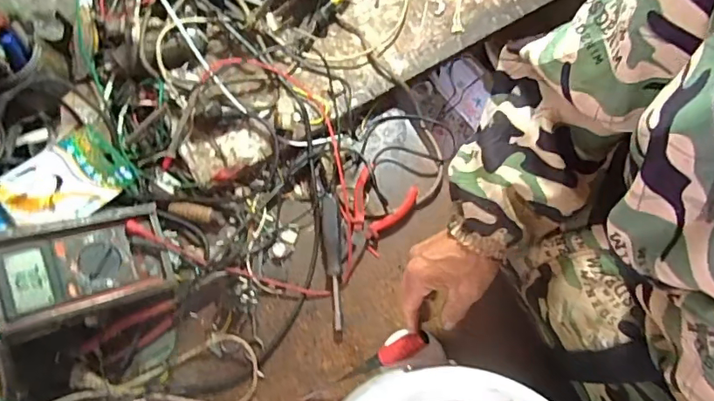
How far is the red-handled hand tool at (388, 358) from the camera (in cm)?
55.5
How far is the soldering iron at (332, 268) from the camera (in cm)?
61.7
